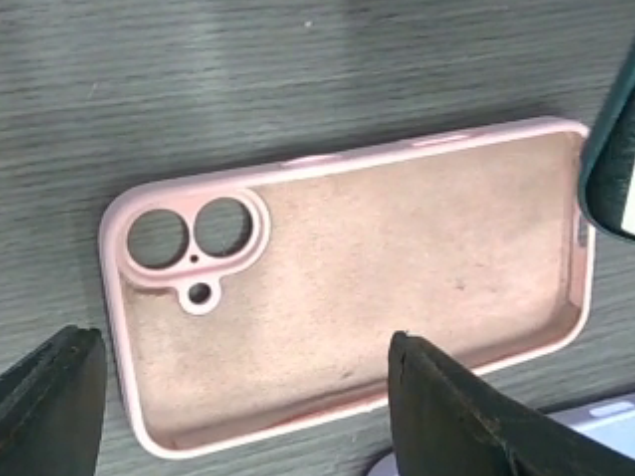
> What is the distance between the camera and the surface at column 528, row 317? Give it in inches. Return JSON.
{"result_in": 10.3}
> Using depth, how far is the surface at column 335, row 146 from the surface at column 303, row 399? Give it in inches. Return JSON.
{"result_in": 3.0}
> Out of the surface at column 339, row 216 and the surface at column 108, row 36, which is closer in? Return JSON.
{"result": "surface at column 108, row 36"}
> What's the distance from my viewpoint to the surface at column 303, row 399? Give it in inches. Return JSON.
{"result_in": 9.2}
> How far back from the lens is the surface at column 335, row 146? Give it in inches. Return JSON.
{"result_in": 8.6}
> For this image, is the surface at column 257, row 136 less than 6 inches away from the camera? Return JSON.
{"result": false}
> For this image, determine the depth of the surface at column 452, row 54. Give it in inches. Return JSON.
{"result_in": 8.9}
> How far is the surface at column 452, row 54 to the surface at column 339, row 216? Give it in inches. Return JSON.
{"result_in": 2.2}
